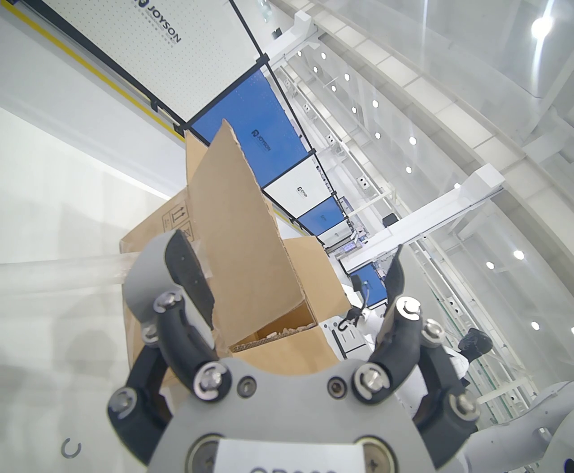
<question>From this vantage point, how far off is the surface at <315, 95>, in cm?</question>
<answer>709.3 cm.</answer>
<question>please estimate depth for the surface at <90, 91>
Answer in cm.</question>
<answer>134.4 cm.</answer>
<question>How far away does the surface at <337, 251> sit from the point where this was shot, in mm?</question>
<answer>6037 mm.</answer>
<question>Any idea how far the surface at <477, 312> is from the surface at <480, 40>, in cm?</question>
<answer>631.9 cm.</answer>
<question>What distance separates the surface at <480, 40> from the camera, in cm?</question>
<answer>336.2 cm.</answer>
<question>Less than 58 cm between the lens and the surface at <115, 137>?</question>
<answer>No.</answer>
